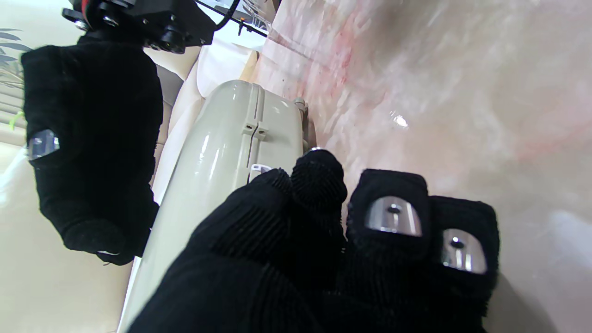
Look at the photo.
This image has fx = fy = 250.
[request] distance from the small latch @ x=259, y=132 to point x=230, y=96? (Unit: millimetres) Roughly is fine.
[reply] Somewhere around 41 mm.
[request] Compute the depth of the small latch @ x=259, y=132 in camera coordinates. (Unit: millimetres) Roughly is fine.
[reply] 196 mm or so.
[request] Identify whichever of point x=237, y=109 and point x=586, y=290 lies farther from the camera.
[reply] Point x=237, y=109 is deeper.
